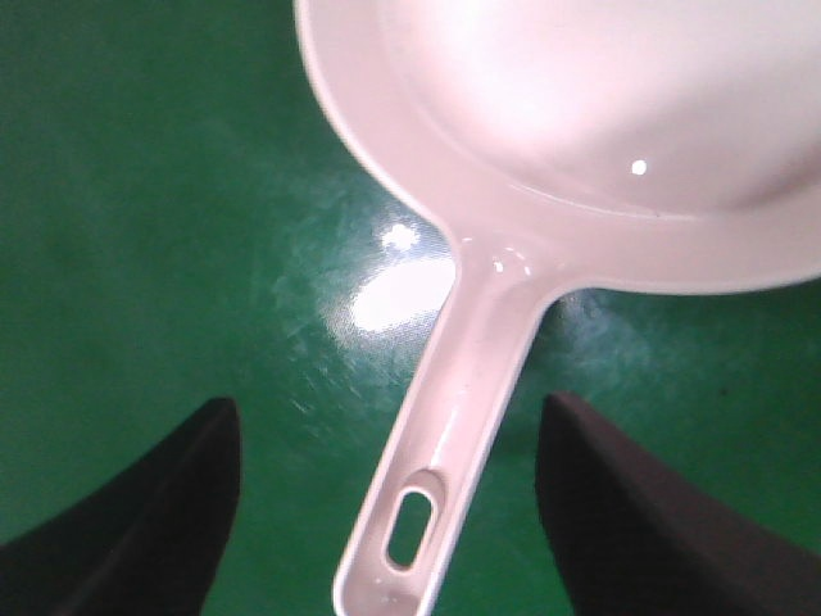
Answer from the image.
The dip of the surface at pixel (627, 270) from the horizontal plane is 76°.
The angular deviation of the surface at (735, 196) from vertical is 64°.
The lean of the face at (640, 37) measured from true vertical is 89°.
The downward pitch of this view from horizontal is 67°.
